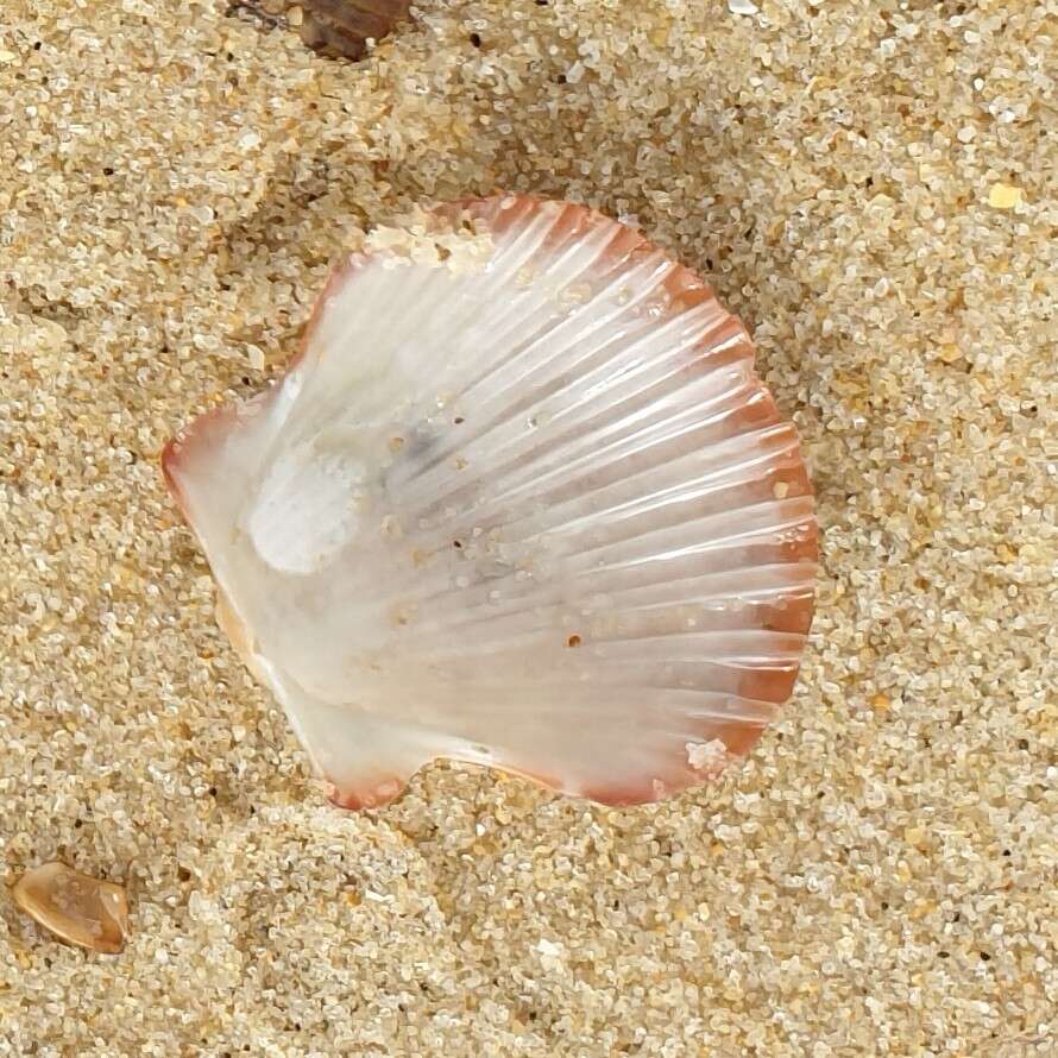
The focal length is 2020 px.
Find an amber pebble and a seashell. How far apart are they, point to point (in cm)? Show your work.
Amber pebble: at (75, 906), depth ≈ 11.5 cm
Seashell: at (510, 514), depth ≈ 10.5 cm
Difference across the image ≈ 3.3 cm
Depth difference = 11.5 − 10.5 = 1.0 cm
Total distance = √(difference across the image² + depth difference²) = √(3.3² + 1.0²) = 3.4 cm
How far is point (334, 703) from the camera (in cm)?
10.8
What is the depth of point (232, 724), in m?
0.11
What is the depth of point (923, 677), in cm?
11.1
